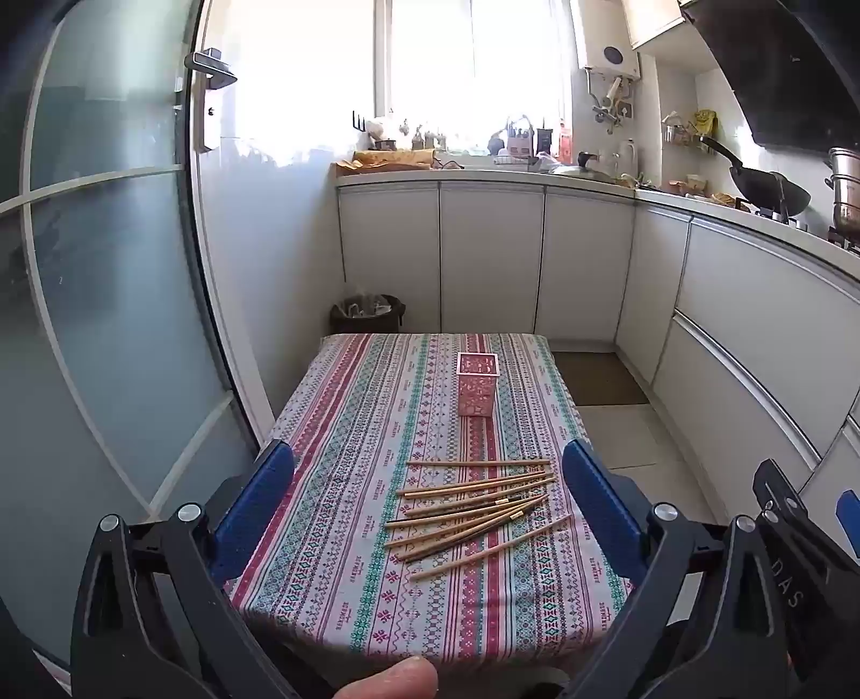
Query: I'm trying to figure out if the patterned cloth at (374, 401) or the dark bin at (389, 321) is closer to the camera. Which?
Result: The patterned cloth.
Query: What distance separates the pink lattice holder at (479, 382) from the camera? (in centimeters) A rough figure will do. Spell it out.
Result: Fifty-nine centimetres.
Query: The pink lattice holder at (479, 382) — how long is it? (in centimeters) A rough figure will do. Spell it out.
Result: Twelve centimetres.
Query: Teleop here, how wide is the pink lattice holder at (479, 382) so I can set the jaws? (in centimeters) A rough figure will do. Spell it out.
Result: Seven centimetres.
